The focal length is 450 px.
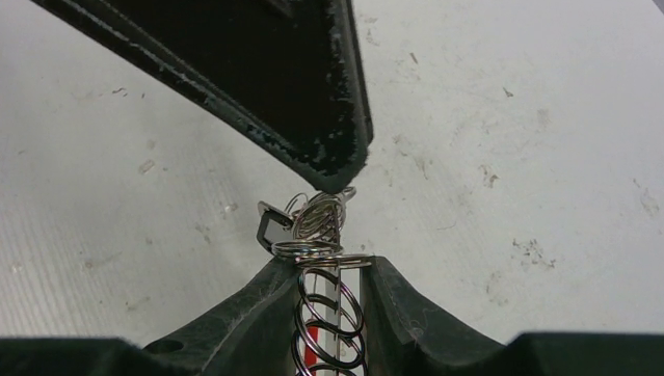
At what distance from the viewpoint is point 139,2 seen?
0.279 ft

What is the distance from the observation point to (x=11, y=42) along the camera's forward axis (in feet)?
1.033

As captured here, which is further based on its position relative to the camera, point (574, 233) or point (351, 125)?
point (574, 233)

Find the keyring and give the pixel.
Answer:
[328, 315]

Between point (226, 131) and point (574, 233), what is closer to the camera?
point (226, 131)

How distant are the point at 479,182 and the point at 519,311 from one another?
10.3cm

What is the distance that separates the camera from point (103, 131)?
0.302m

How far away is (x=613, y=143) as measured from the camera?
1.368 ft

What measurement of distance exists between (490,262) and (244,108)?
0.284 metres

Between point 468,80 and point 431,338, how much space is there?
365 millimetres

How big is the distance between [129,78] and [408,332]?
0.308 metres

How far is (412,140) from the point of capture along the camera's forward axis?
36.1 centimetres

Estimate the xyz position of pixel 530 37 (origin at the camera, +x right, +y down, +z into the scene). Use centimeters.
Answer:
(19.8, -15.0, 45.2)

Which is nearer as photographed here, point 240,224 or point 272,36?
point 272,36

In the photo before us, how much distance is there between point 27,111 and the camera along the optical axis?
29.6cm

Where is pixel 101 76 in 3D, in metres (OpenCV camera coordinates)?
(-0.161, -0.078, 0.320)

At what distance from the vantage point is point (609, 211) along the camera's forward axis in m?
0.380

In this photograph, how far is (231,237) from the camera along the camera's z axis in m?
0.292
